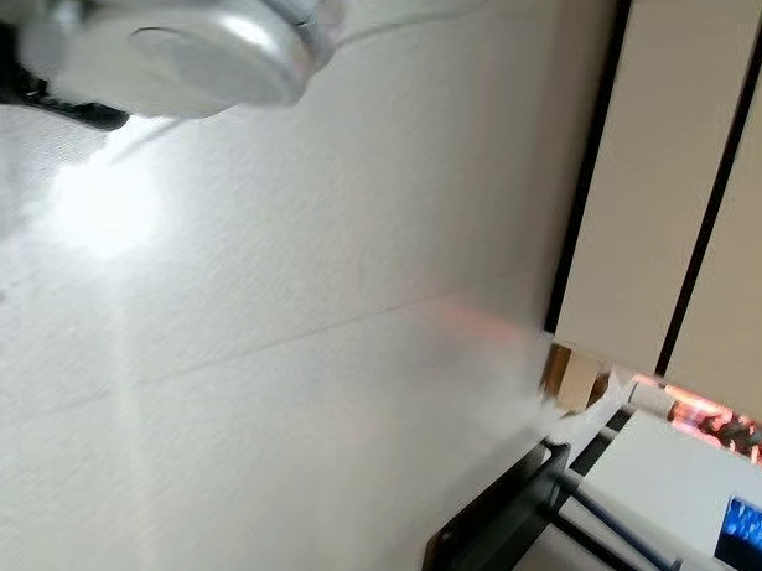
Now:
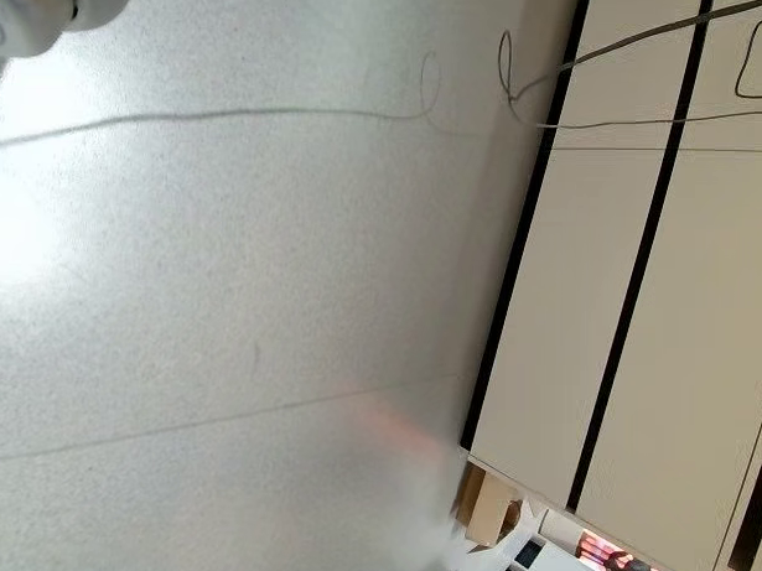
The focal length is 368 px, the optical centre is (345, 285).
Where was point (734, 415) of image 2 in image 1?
out of view
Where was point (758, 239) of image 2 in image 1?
out of view
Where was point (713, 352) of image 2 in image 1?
out of view
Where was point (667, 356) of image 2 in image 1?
out of view
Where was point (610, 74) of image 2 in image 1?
out of view
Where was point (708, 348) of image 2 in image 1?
out of view
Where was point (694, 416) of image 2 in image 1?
out of view
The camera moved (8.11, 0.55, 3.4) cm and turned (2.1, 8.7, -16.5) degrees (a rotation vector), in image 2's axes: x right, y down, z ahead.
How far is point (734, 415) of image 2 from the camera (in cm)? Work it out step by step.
Same point in image 1: out of view, so can't triangulate
Depth by eye ≈ 48.9 cm
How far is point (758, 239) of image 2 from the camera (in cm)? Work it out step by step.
Same point in image 1: out of view, so can't triangulate
Depth by eye ≈ 49.1 cm
